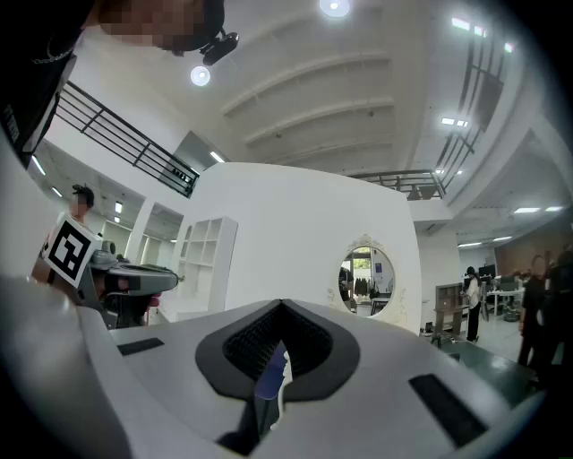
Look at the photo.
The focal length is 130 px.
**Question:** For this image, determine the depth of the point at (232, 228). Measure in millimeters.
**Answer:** ~1642 mm.

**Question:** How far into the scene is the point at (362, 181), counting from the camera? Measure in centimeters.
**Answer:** ~123.5 cm.

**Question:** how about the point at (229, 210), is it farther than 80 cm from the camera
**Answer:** Yes.

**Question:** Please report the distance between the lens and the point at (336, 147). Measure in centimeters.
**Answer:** ~410.6 cm.

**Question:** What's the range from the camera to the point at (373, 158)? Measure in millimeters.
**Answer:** ~4142 mm.

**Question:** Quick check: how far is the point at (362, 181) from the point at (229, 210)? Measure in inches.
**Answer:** ~69.5 in.

